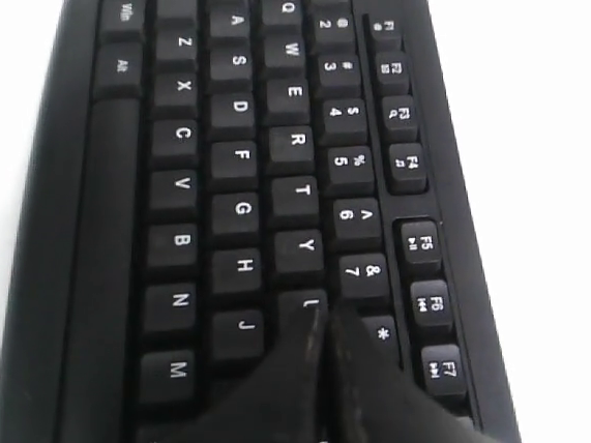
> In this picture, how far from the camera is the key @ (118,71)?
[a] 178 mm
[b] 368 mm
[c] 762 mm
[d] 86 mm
[a] 178 mm
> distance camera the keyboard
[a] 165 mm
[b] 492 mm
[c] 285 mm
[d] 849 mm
[a] 165 mm
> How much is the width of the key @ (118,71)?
16 mm
